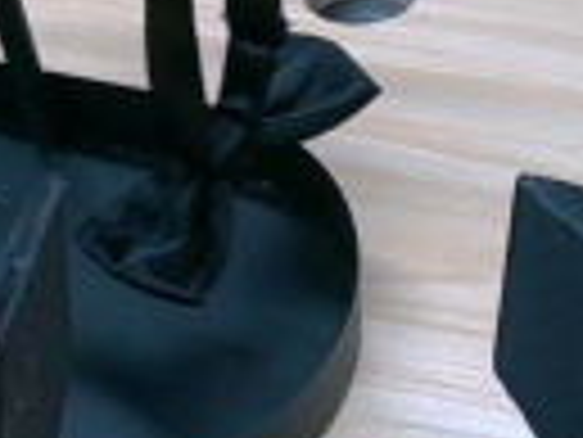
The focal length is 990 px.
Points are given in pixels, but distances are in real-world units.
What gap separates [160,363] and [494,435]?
0.327ft

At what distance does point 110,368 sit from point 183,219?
0.06m

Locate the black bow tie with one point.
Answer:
[223, 137]

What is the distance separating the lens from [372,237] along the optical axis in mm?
333

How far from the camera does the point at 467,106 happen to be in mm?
379

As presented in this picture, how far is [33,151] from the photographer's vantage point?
1.225 feet

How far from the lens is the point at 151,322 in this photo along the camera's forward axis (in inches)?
12.18

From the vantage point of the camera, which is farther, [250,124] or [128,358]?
[128,358]

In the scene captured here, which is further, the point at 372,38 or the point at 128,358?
the point at 372,38

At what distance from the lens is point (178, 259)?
10.46 inches

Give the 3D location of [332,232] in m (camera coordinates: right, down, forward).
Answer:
(0.012, 0.004, 0.324)

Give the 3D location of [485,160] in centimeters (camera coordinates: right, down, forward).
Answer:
(6.8, -2.1, 35.7)

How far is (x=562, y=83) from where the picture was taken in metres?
0.38

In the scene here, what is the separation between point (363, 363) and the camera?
0.30m

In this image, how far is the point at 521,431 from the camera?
10.93 inches

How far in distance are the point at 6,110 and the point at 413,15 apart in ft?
0.57

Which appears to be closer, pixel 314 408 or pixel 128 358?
pixel 314 408

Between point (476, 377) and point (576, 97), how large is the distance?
13.6 cm
